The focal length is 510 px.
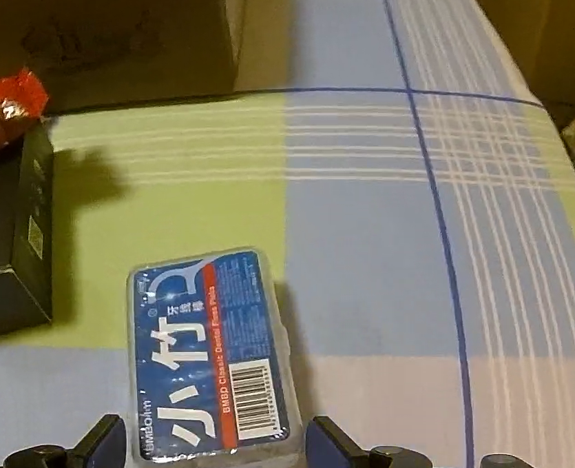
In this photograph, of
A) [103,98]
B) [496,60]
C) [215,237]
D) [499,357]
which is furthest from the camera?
[496,60]

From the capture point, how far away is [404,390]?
0.620ft

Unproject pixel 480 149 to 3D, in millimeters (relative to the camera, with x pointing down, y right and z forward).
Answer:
(-49, 109, 274)

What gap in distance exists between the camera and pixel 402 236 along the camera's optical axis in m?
0.237

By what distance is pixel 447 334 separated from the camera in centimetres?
20.4

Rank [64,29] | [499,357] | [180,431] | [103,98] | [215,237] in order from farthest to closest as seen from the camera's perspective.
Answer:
[103,98] > [64,29] > [215,237] > [499,357] > [180,431]

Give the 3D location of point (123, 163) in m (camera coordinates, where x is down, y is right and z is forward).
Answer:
(-0.041, -0.091, 0.278)

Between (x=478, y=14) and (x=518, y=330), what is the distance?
0.283m

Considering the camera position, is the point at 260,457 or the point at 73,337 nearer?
the point at 260,457

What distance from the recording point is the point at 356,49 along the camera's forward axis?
0.337 m

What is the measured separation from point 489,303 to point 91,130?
0.245m

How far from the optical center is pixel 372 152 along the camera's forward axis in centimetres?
27.3

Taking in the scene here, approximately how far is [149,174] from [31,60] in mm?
110

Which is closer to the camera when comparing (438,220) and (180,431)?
(180,431)

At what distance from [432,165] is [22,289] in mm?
209

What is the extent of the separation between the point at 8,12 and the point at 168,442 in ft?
0.838

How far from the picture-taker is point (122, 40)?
27.1 cm

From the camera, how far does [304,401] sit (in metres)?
0.188

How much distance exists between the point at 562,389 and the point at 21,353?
234 millimetres

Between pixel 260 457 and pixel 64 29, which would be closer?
pixel 260 457

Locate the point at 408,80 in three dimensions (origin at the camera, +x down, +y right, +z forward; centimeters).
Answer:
(-9.9, 7.8, 31.4)

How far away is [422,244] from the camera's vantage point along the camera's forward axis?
0.234 meters

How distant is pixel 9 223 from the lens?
0.637 feet
